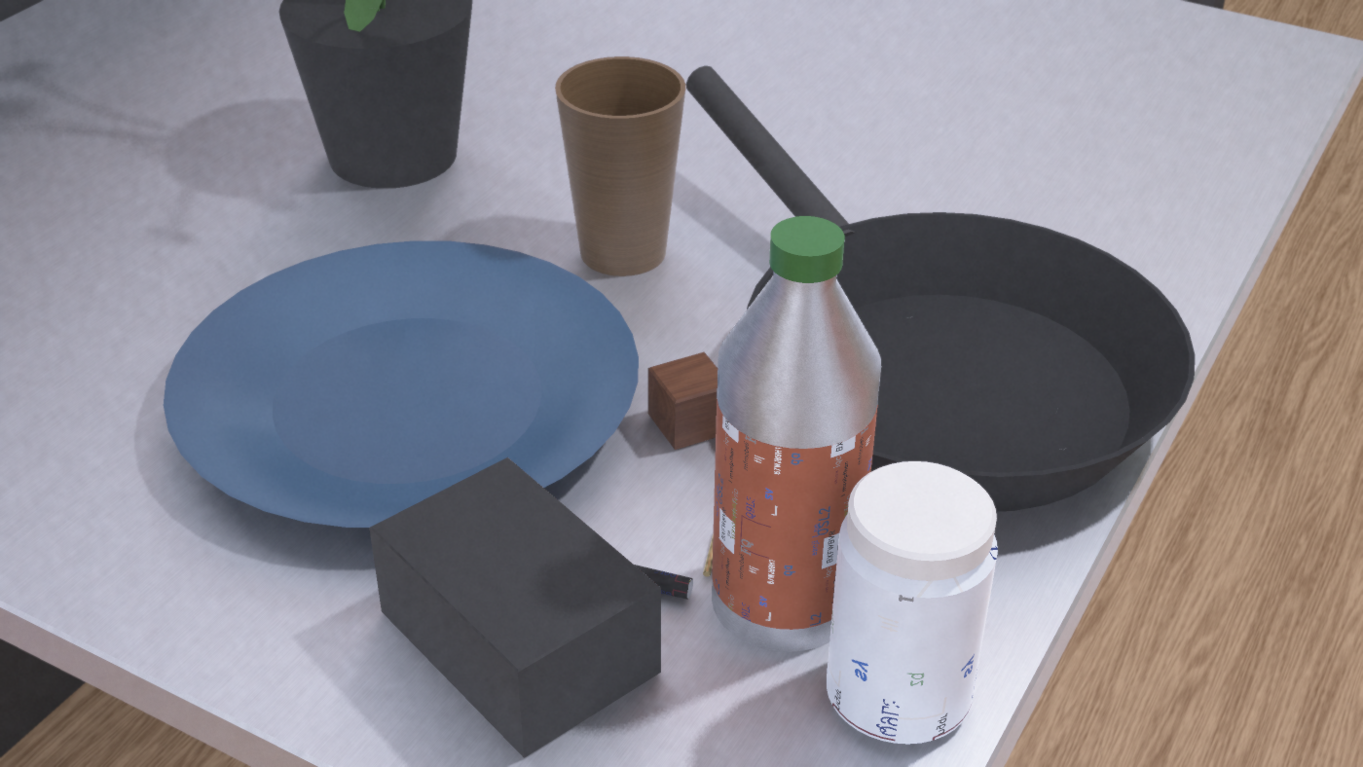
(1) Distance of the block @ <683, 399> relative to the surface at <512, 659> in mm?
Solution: About 217 millimeters.
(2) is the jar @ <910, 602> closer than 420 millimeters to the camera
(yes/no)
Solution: No.
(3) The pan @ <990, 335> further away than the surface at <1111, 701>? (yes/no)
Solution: No.
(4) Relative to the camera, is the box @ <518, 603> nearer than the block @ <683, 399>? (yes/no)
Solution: Yes.
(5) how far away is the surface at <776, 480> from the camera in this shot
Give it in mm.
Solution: About 714 millimeters.
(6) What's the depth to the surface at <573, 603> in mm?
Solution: About 722 millimeters.
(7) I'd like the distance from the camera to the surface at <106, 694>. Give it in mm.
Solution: About 1611 millimeters.
